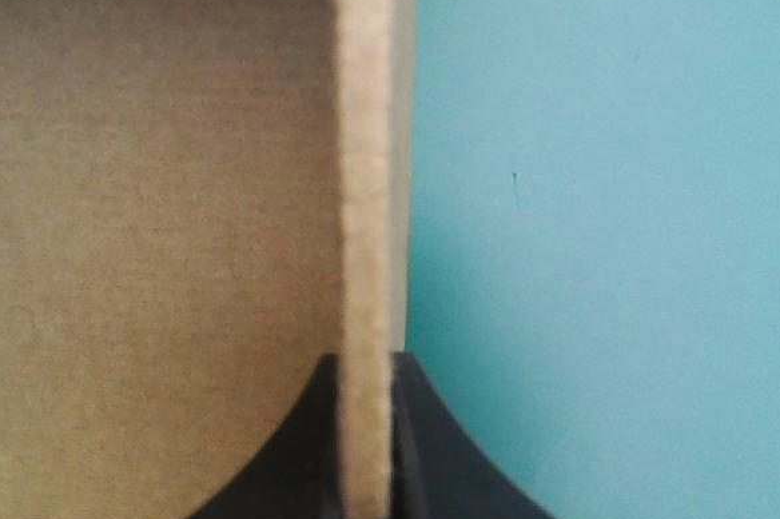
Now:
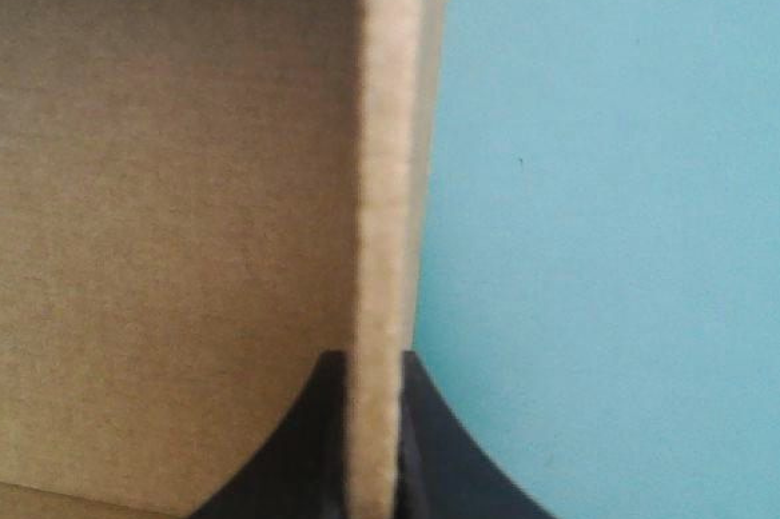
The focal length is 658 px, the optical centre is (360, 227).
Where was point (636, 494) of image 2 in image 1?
[609, 512]
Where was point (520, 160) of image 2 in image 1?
[502, 177]
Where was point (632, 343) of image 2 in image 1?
[609, 360]
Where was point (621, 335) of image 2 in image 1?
[598, 351]
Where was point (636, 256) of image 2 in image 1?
[615, 273]
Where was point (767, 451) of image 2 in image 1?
[747, 475]
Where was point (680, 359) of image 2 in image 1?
[657, 377]
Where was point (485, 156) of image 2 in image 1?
[468, 173]
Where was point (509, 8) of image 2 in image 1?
[496, 30]
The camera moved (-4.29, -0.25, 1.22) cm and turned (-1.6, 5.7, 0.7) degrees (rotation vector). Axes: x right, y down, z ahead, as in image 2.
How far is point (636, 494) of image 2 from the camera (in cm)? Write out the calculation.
Match in image 1: (609, 512)
Lens distortion: small
With the camera's turn undone = (609, 512) rotated by (1.6, -5.7, -0.7) degrees = (537, 479)
Parallax in x = 537 - 636 = -99 px
Pixels from centre = 537 - 360 = 177 px
Depth = (focal length * move right - pixels from centre * move ahead) / parallax = (658 * (-4.29) - 177 * 1.22) / (-99) = (-2822.82 - 215.94) / (-99) = -3038.76 / (-99) = 30.7 cm
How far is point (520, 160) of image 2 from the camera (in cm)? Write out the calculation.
Match in image 1: (502, 177)
Lens distortion: small
With the camera's turn undone = (502, 177) rotated by (1.6, -5.7, -0.7) degrees = (434, 158)
Parallax in x = 434 - 520 = -86 px
Pixels from centre = 434 - 360 = 74 px
Depth = (focal length * move right - pixels from centre * move ahead) / parallax = (658 * (-4.29) - 74 * 1.22) / (-86) = (-2822.82 - 90.28) / (-86) = -2913.1 / (-86) = 33.9 cm
